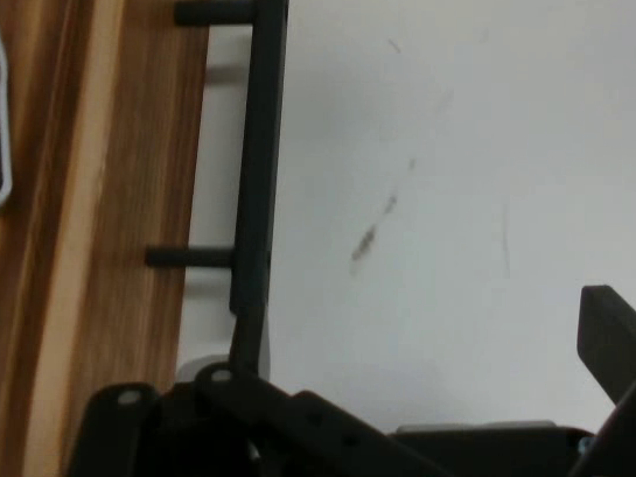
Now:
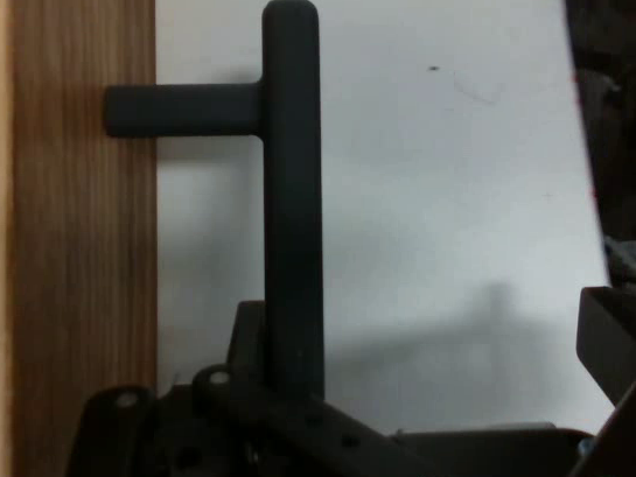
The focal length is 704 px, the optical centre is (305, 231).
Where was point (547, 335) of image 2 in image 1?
out of view
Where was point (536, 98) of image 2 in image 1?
out of view
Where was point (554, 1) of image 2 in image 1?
out of view
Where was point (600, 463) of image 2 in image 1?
on the gripper
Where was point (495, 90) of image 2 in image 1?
out of view
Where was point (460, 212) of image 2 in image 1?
out of view
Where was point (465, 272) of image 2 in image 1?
out of view
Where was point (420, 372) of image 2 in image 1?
out of view
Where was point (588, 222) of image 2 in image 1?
out of view
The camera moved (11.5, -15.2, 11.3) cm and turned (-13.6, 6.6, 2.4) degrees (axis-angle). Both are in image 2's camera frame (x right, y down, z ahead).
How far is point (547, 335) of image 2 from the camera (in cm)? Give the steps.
Match in image 1: out of view, so can't triangulate
Estimated depth: about 22.6 cm
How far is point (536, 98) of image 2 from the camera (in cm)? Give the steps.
Match in image 1: out of view, so can't triangulate
Estimated depth: about 23.3 cm
